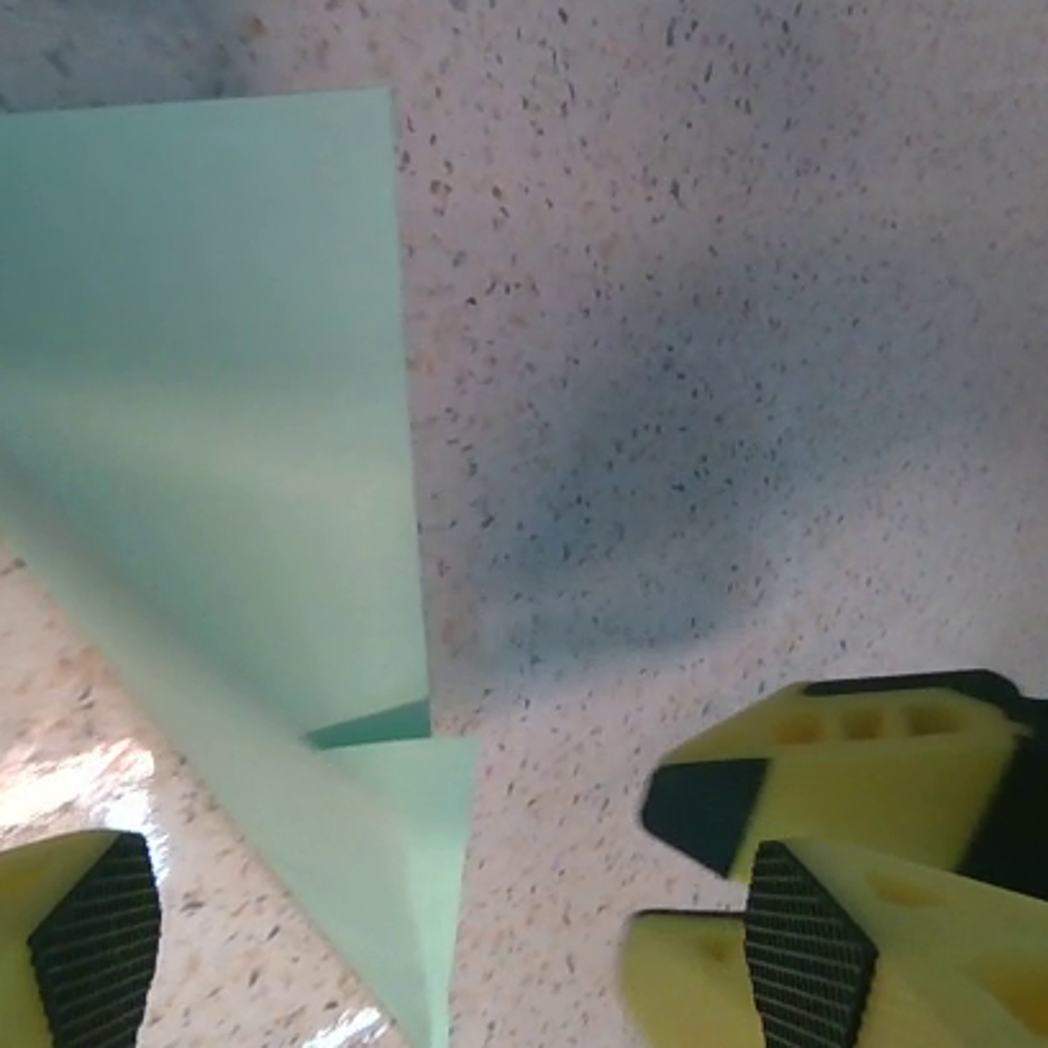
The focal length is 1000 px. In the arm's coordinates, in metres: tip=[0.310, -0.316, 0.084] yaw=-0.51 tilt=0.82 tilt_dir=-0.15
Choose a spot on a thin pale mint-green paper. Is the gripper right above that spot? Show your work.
Thin pale mint-green paper: at (126, 311)
Going straight down, the gripper lands at: (95, 672)
Error right in the image ≈ 0.008 m
Error up in the image ≈ 0.051 m
Image right, in the arm's axes = (cos(yaw), sin(yaw)) = (cos(-0.51), sin(-0.51)) = (0.873, -0.488)
Image up, in the arm's axes = (-sin(yaw), cos(yaw)) = (0.488, 0.873)
Move = error right × image right + error up × image up = 0.008 × (0.873, -0.488) + 0.051 × (0.488, 0.873) = (0.032, 0.041) m
New position = tip + move = (0.310, -0.316) + (0.032, 0.041) = (0.342, -0.275) m
Length of the move = √(0.032² + 0.041²) = 0.052 m
Lined up (within 0.02 m)? 0.052 ≥ 0.02, so no
